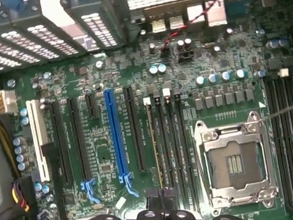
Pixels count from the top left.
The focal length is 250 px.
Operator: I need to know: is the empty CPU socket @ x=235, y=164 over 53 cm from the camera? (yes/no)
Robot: No
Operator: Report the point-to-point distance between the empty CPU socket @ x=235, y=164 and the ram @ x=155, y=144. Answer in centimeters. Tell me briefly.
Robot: Around 8.6 cm, point to point.
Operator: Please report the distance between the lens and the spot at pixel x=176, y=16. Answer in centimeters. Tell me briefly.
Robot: Estimated at 25.3 cm.
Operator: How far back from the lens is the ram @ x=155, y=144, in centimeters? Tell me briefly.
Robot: Close to 26.4 cm.
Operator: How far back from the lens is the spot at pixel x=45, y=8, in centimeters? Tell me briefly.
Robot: Around 16.5 cm.
